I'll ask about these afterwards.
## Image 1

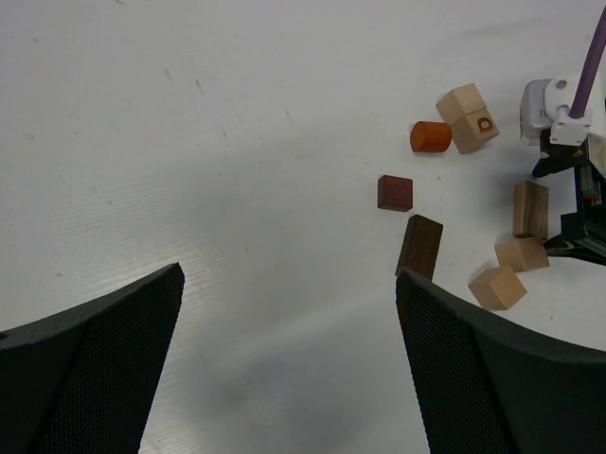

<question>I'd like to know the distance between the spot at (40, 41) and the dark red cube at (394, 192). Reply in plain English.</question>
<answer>From the spot at (40, 41) to the dark red cube at (394, 192) it is 33.4 cm.</answer>
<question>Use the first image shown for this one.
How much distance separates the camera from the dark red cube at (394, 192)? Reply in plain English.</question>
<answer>The z-distance from the camera to the dark red cube at (394, 192) is 34.0 cm.</answer>
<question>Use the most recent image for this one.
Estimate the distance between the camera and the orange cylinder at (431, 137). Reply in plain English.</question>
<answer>From the lens, the orange cylinder at (431, 137) is about 34.9 cm away.</answer>
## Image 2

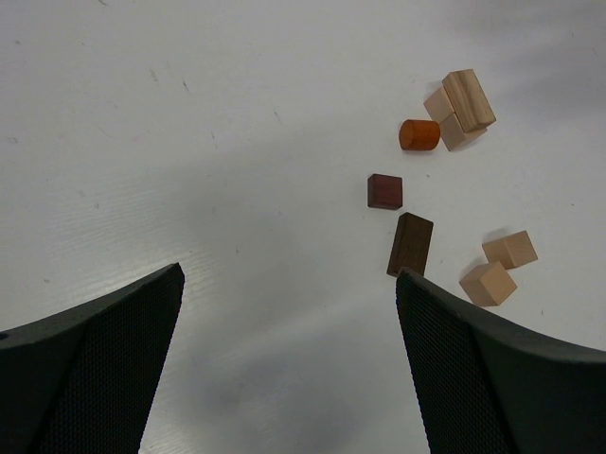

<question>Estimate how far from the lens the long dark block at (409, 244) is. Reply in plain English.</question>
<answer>The camera is separated from the long dark block at (409, 244) by 33.5 cm.</answer>
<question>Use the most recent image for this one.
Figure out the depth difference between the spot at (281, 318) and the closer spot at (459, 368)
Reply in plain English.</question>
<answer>From the camera, the spot at (281, 318) is more distant than the spot at (459, 368) by 21.5 cm.</answer>
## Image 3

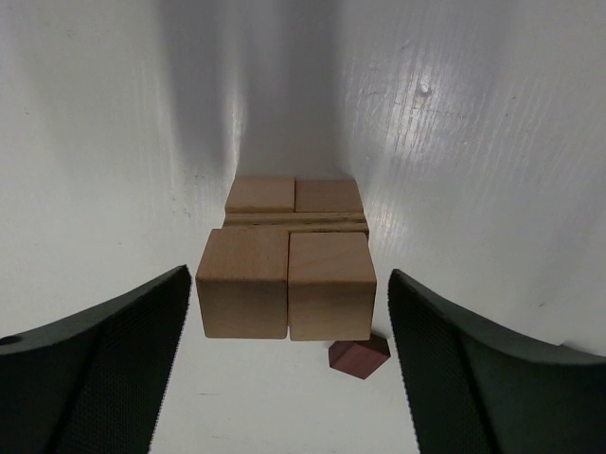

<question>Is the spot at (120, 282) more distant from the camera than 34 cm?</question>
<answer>no</answer>
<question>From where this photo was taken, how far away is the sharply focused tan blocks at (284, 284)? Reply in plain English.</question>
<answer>The depth of the sharply focused tan blocks at (284, 284) is 12.2 cm.</answer>
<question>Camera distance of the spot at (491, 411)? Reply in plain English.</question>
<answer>In this image, the depth of the spot at (491, 411) is roughly 6.7 cm.</answer>
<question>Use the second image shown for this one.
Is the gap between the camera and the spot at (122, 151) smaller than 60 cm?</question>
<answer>yes</answer>
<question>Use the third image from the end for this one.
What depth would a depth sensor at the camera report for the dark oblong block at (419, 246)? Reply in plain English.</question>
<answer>The camera is separated from the dark oblong block at (419, 246) by 33.4 cm.</answer>
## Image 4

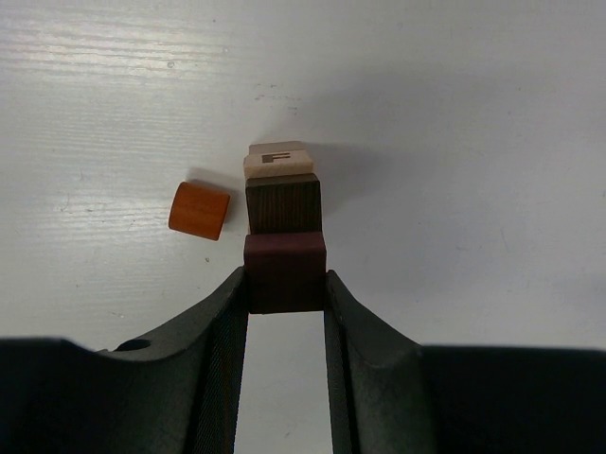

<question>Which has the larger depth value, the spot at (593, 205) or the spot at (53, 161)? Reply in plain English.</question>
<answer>Comparing the spot at (593, 205) with the spot at (53, 161), the object at greater depth is the spot at (593, 205).</answer>
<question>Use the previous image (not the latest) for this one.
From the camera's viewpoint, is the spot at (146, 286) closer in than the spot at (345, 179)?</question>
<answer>yes</answer>
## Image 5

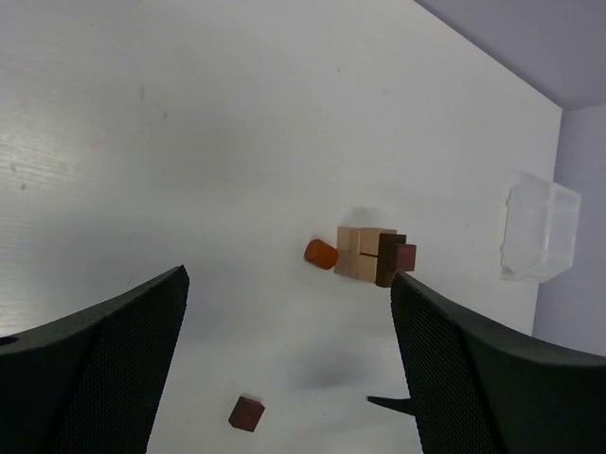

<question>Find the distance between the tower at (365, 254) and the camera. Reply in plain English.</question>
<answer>From the viewpoint of this photo, the tower at (365, 254) is 43.7 cm away.</answer>
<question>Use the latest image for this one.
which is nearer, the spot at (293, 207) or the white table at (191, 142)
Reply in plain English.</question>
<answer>Checking the spot at (293, 207) against the white table at (191, 142), the one with less depth is the white table at (191, 142).</answer>
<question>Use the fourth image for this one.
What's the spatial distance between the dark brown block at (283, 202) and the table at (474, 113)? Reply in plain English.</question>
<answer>Going straight from the dark brown block at (283, 202) to the table at (474, 113) covers 15.8 cm.</answer>
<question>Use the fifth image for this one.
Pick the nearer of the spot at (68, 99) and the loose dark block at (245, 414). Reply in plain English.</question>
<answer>Of the loose dark block at (245, 414) and the spot at (68, 99), the one nearer the lens is the spot at (68, 99).</answer>
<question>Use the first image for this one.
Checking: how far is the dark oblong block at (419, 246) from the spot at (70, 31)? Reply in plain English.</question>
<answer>The actual distance between the dark oblong block at (419, 246) and the spot at (70, 31) is close to 36.0 cm.</answer>
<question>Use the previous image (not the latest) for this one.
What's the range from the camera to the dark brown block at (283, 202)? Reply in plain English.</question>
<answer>The image puts the dark brown block at (283, 202) at a depth of 14.8 cm.</answer>
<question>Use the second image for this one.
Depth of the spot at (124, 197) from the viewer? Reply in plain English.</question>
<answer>Measured from the camera, the spot at (124, 197) is 29.6 cm away.</answer>
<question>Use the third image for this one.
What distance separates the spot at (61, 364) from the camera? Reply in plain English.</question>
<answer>The z-distance from the camera to the spot at (61, 364) is 7.1 cm.</answer>
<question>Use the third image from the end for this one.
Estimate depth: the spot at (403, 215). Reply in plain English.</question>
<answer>In camera coordinates, the spot at (403, 215) has a depth of 19.3 cm.</answer>
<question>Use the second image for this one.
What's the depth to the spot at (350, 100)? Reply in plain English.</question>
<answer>Seen from the camera, the spot at (350, 100) lies at a depth of 37.2 cm.</answer>
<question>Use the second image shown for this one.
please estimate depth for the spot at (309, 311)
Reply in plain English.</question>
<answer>The spot at (309, 311) sits 31.0 cm from the camera.</answer>
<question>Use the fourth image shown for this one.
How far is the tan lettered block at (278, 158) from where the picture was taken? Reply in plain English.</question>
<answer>The scene depth at the tan lettered block at (278, 158) is 16.7 cm.</answer>
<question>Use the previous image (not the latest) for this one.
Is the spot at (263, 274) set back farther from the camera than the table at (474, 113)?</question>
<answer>no</answer>
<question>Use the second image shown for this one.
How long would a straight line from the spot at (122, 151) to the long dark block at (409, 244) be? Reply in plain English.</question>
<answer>The straight-line distance between the spot at (122, 151) and the long dark block at (409, 244) is 25.9 cm.</answer>
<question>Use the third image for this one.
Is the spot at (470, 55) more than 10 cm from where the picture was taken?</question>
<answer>yes</answer>
